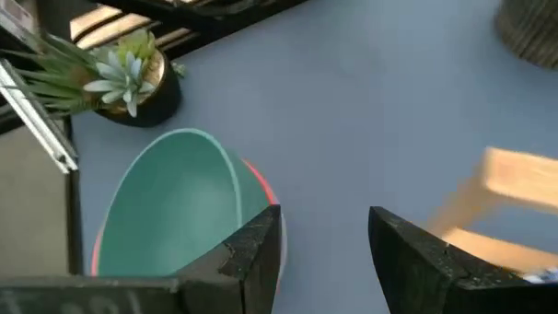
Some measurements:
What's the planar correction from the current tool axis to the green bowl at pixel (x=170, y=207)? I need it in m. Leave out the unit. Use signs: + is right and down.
(-0.121, 0.071)
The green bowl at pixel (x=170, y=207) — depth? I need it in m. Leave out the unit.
0.265
